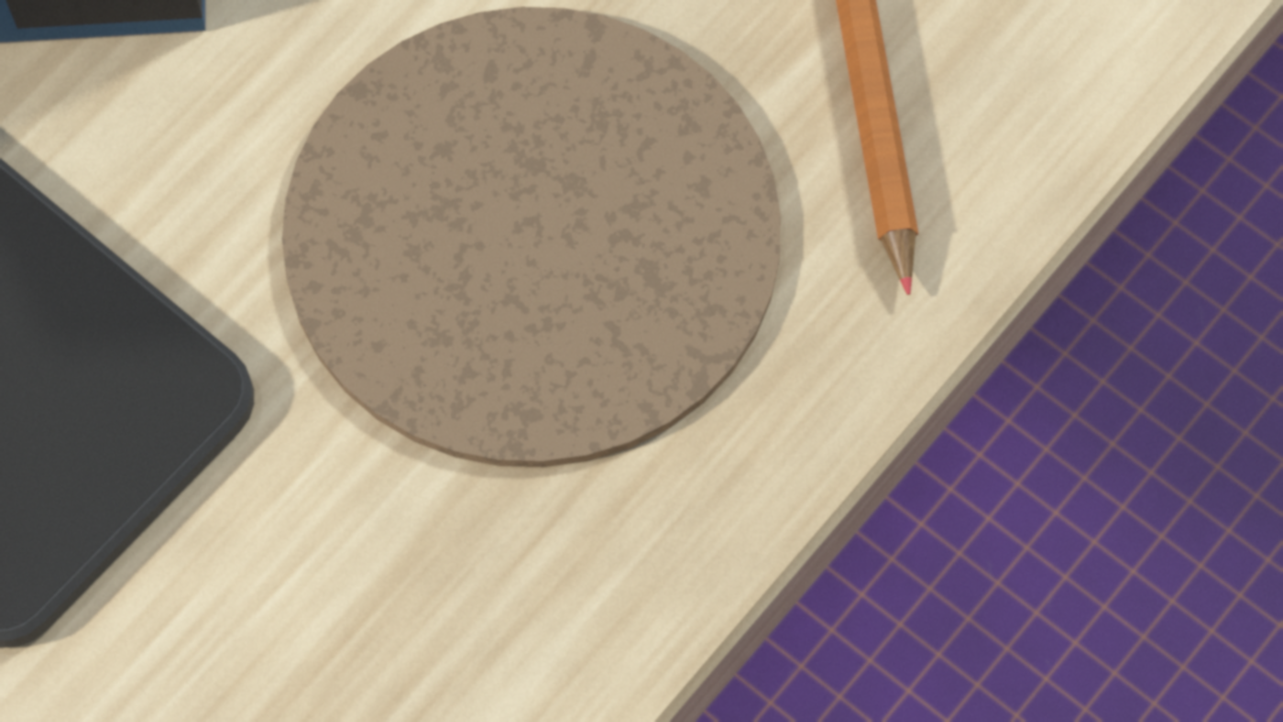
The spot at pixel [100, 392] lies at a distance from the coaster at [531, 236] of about 9cm.
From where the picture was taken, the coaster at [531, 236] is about 61cm away.
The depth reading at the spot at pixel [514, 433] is 60cm.
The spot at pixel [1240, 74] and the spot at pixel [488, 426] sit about 19cm from each other.
